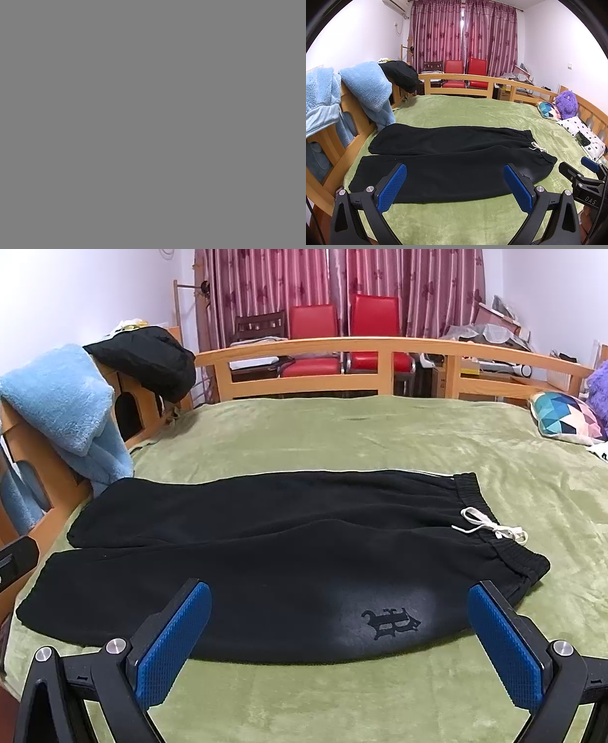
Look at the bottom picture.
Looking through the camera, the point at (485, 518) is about 46.0 centimetres away.
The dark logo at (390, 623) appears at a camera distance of 35.1 centimetres.
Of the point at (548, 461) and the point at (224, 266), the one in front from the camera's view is the point at (548, 461).
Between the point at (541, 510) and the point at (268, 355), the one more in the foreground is the point at (541, 510).
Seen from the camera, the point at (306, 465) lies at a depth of 74.6 centimetres.
